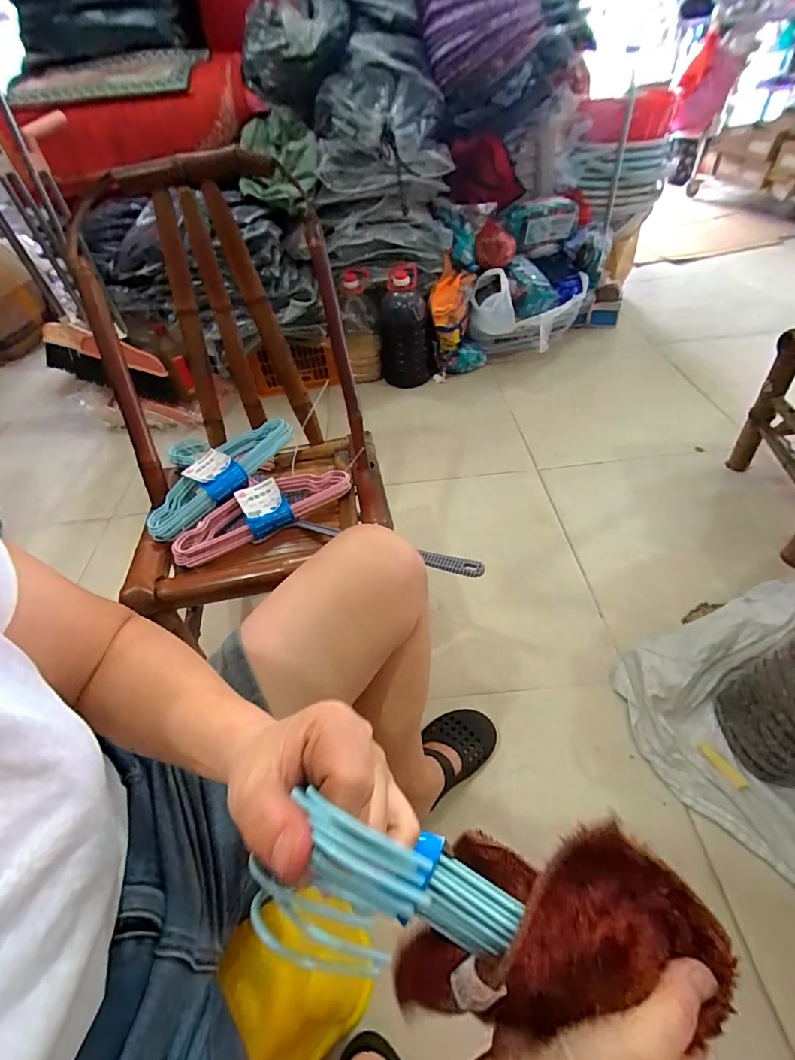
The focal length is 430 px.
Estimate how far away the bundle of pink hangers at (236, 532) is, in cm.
70.0
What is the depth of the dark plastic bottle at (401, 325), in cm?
145.3
